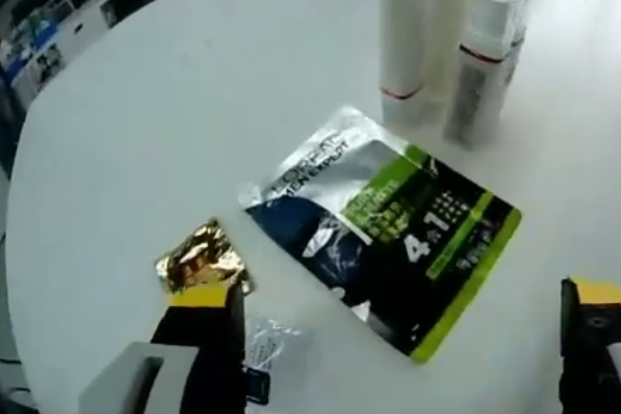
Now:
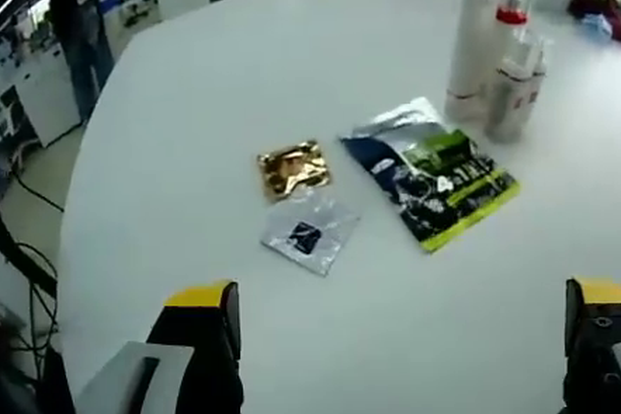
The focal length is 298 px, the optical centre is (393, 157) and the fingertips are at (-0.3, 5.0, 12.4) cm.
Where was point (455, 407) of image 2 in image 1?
out of view
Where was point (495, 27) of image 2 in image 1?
out of view
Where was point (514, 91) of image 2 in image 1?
[491, 77]
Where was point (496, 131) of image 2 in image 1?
[467, 135]
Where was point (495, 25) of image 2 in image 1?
out of view
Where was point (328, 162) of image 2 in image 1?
[241, 253]
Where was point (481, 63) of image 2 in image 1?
[426, 39]
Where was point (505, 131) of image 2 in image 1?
[478, 132]
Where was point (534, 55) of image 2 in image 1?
[511, 17]
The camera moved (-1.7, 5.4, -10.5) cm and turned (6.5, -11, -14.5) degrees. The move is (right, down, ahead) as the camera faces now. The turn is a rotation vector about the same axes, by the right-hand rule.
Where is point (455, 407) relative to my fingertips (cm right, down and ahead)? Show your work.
Same point in image 1: out of view, so can't triangulate
Depth ≈ 13.6 cm
Right of the camera ≈ 4.0 cm
Down from the camera ≈ 15.9 cm
Offset = (right, down, depth) - fingertips = (4.0, 15.9, 13.6) - (-0.3, 5.0, 12.4) = (4.3, 10.9, 1.2) cm
Between the fingers? no
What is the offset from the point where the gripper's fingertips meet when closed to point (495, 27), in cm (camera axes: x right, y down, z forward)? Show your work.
Same point in image 1: out of view, so can't triangulate
Depth ≈ 27.1 cm
Right of the camera ≈ 10.4 cm
Down from the camera ≈ -13.3 cm
Offset = (right, down, depth) - fingertips = (10.4, -13.3, 27.1) - (-0.3, 5.0, 12.4) = (10.7, -18.3, 14.7) cm
Between the fingers? no
